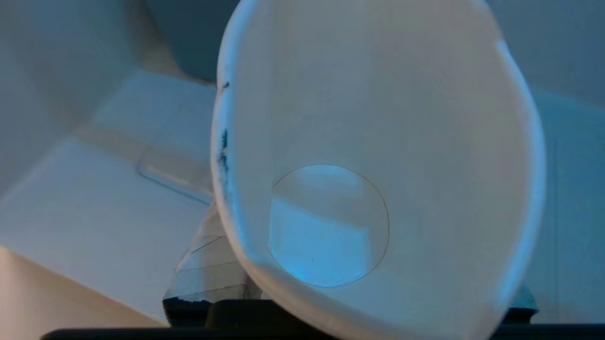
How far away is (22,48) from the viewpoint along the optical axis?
0.17 meters

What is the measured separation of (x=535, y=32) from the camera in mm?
198

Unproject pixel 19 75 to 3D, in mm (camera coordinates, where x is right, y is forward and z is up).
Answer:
(-159, 172, 53)

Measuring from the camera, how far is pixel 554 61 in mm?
199

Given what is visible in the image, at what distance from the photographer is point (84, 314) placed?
172 mm

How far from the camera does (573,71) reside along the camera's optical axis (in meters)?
0.20

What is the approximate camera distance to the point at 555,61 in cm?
19.9

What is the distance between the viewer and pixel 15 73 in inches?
6.68

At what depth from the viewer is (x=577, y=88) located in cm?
19.9

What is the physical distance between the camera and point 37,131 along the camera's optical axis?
18.9 cm
